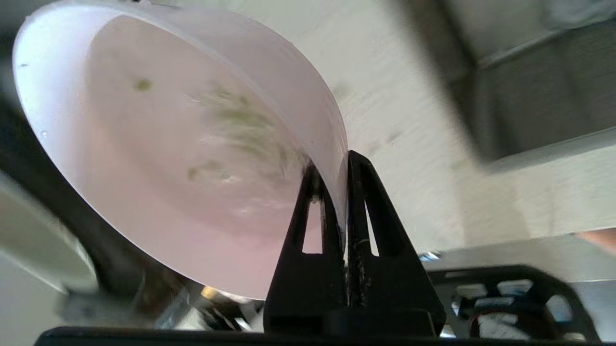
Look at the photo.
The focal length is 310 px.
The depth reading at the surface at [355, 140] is thirty-four centimetres.
